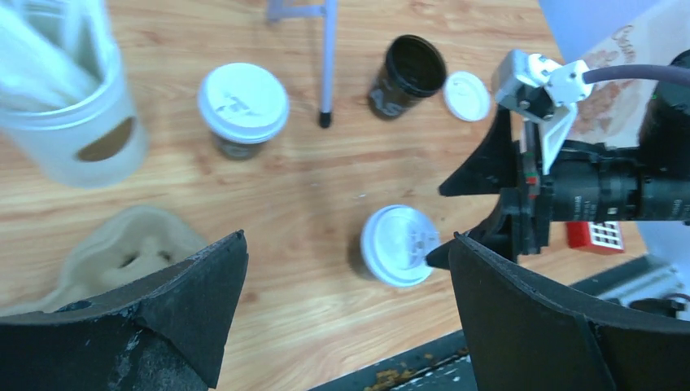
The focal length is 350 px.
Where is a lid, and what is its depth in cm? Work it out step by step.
Pixel: (399, 238)
Endpoints: (388, 284), (408, 206)
Span in the image = sqrt((408 - 388)**2 + (284 - 206)**2) = 81 px
True span ~ 8.7 cm
Distance = focal length * true span / span in the image = 350 * 8.7 / 81 = 37.6 cm
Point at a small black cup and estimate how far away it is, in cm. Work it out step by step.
Pixel: (391, 95)
Endpoints: (392, 119), (426, 41)
Span in the image = sqrt((426 - 392)**2 + (119 - 41)**2) = 85 px
True span ~ 11.4 cm
Distance = focal length * true span / span in the image = 350 * 11.4 / 85 = 46.9 cm
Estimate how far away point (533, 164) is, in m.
0.250
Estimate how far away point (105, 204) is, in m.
0.374
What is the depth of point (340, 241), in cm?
46.0
